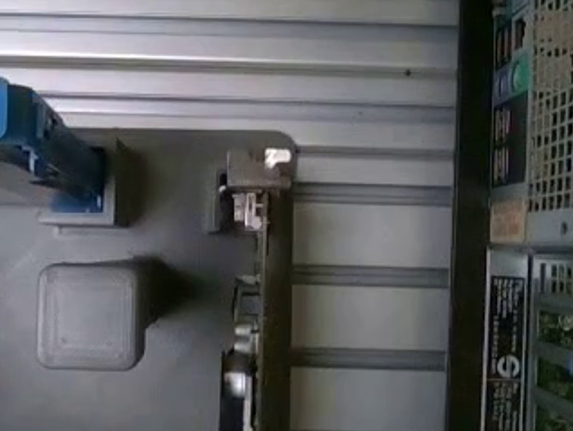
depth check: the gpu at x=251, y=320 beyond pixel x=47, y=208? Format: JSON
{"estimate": false}
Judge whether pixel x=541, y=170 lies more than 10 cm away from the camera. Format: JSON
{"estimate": true}
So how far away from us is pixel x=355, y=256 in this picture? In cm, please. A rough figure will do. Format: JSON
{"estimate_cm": 35}
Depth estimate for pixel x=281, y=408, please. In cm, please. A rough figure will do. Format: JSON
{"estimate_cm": 34}
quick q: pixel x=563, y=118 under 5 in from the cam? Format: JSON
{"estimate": false}
